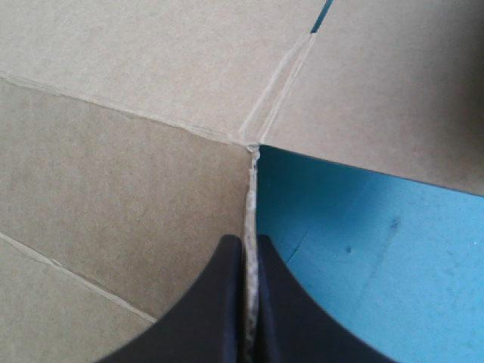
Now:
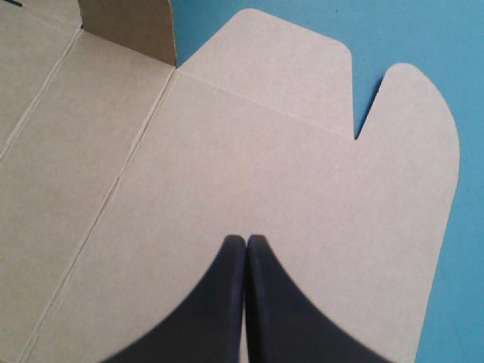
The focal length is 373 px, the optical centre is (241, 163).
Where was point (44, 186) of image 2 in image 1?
[50, 275]
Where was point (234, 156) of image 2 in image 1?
hidden
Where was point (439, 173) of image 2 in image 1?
out of view
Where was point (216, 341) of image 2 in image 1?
on the gripper
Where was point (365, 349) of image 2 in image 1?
on the gripper
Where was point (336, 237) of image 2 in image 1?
out of view
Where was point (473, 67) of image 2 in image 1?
out of view
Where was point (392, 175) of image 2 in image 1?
out of view
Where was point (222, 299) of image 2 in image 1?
on the gripper
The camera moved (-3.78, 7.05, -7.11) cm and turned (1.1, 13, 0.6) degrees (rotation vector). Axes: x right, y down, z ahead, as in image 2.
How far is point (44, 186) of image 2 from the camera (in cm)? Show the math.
In image 1: (50, 275)
Lens distortion: small
Corrected for the turn = (50, 275) rotated by (-1.1, -13, -0.6) degrees = (-74, 305)
Shift in y = 305 - 186 = 119 px
Pixels from centre = 305 - 163 = 142 px
Depth = (focal length * move down - pixels from centre * move ahead) / shift = (373 * 7.05 - 142 * (-7.11)) / 119 = (2629.65 - (-1009.62)) / 119 = 3639.27 / 119 = 30.6 cm
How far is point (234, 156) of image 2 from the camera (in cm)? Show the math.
In image 1: hidden, so can't triangulate
Depth: about 33.3 cm
